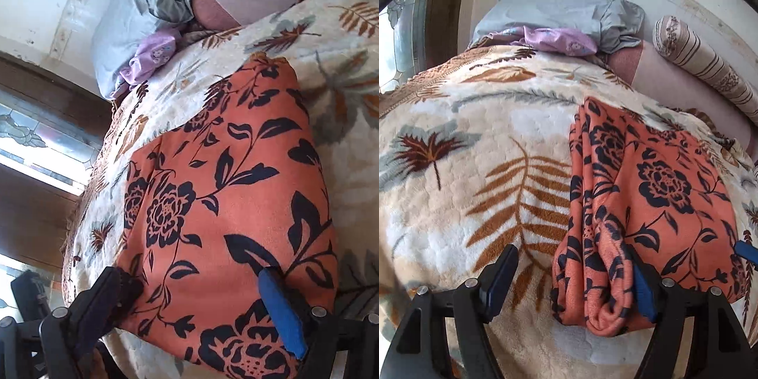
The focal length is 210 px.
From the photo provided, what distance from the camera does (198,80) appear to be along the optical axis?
401mm

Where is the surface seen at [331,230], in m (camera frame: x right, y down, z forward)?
(0.078, 0.021, 0.097)

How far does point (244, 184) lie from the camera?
14.5 cm

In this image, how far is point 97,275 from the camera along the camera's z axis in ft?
1.181

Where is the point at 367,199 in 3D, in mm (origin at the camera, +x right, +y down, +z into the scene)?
(124, 3, 112)

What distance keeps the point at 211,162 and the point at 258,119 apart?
5.7cm

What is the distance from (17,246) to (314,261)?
104.8 centimetres

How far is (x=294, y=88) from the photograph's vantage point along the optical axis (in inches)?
6.16

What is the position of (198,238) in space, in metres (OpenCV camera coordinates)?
(0.006, 0.037, 0.159)

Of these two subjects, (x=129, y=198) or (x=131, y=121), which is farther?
(x=131, y=121)

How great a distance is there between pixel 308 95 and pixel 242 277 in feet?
0.636

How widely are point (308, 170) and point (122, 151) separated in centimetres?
51.4

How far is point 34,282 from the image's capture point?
176 mm

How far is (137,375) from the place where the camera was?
0.583 feet

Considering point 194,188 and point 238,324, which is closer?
point 238,324

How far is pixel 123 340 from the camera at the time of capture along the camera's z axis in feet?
0.734

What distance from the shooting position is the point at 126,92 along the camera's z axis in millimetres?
706

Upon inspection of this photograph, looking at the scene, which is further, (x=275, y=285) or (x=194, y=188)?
(x=194, y=188)

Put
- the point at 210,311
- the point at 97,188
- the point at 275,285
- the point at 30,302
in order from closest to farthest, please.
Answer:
the point at 275,285, the point at 210,311, the point at 30,302, the point at 97,188

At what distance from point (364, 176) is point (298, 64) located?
0.179 m

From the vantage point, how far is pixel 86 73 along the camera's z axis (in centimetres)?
105.0

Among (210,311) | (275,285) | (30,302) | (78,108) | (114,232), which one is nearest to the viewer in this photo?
(275,285)

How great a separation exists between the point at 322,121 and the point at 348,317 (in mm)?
163
